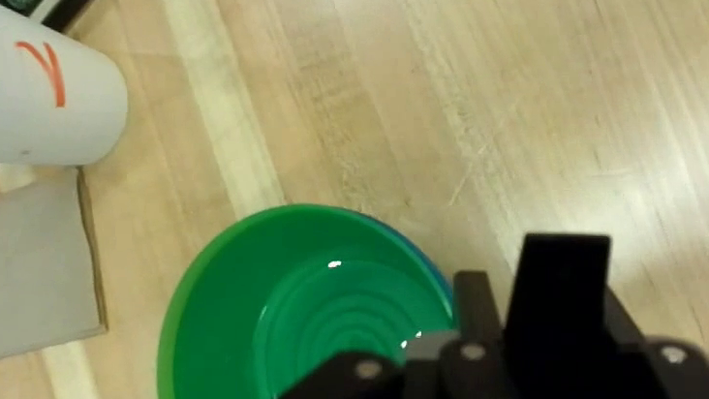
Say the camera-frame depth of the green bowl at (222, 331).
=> About 28.0 centimeters from the camera.
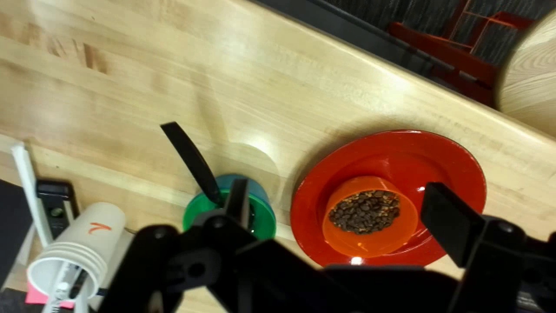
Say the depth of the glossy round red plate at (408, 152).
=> About 40.4 centimeters from the camera.
